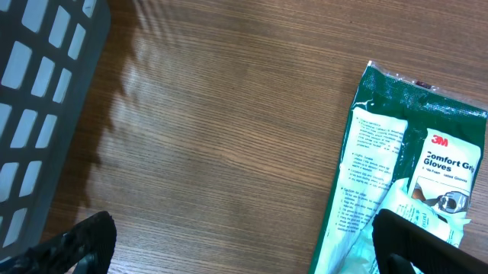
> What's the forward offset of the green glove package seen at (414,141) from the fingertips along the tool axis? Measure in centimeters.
Estimated 13.6 cm.
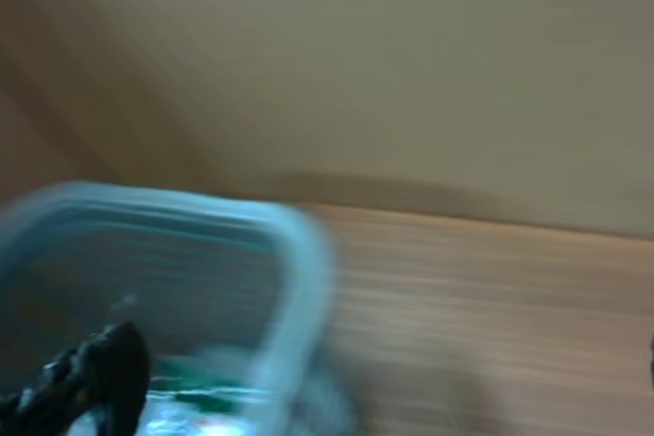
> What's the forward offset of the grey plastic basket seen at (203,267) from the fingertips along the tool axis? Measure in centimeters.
Estimated 25.5 cm.
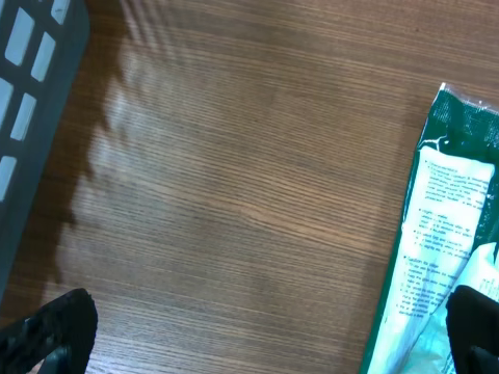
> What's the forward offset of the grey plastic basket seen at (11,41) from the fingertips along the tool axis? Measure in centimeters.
Estimated 10.9 cm.
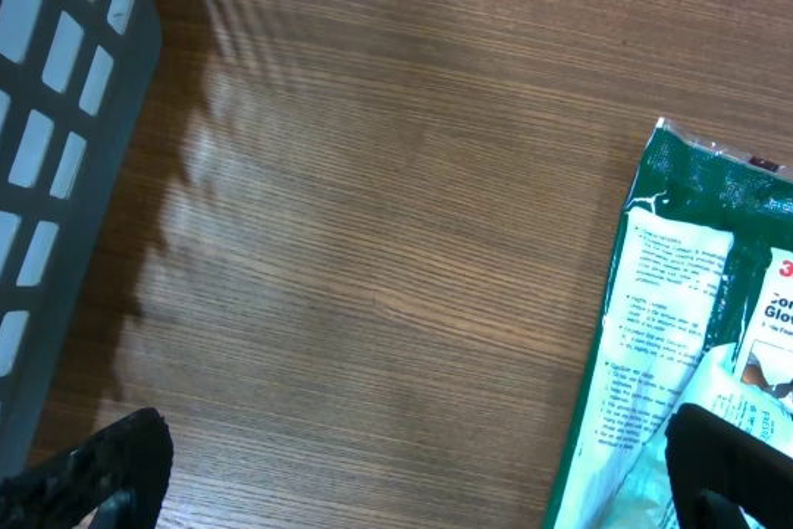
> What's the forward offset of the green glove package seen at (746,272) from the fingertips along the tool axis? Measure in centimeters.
Estimated 13.6 cm.
